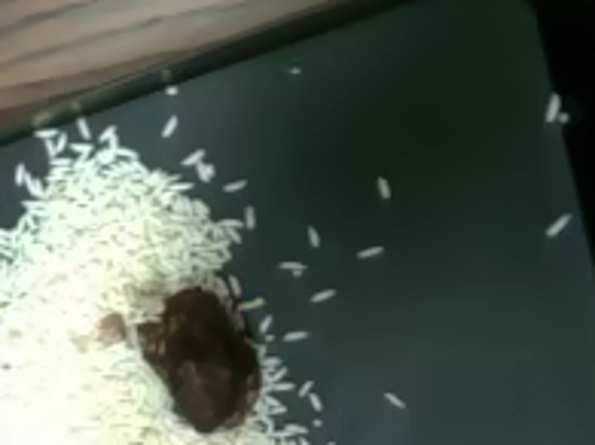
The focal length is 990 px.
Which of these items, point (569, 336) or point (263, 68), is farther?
point (569, 336)

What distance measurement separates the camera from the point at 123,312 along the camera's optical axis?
0.287 metres

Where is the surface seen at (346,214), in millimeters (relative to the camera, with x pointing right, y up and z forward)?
(12, 2, 286)

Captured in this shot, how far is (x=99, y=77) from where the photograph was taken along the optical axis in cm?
27.8

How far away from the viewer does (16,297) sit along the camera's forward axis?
0.290 m

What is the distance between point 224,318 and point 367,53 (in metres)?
0.083

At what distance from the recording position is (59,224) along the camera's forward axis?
28.4 centimetres

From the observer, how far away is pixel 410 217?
0.287 meters

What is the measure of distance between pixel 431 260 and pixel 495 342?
3.1 centimetres

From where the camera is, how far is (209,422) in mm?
279

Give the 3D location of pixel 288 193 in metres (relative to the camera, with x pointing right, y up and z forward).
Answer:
(-0.004, 0.008, 0.284)

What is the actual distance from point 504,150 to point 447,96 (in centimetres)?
2.2

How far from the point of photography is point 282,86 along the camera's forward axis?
0.908 ft

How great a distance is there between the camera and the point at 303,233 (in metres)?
0.287

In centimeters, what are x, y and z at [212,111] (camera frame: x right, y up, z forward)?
(-2.4, 3.0, 27.8)

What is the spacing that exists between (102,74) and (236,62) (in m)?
0.038

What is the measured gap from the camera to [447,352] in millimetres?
298

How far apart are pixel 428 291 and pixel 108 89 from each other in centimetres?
10.7

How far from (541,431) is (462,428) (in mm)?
22

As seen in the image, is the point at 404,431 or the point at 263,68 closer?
the point at 263,68
